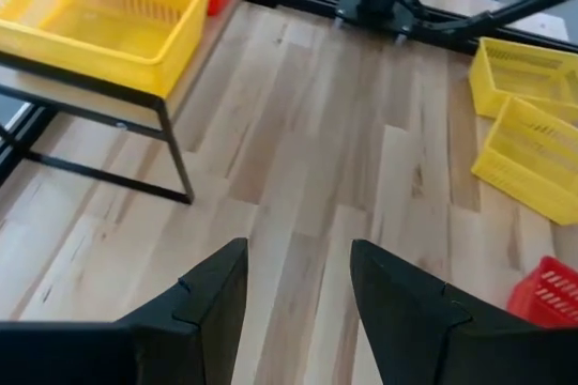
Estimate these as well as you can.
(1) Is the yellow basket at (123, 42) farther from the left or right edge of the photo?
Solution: Right.
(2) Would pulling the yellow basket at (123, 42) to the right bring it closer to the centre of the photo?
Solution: Yes.
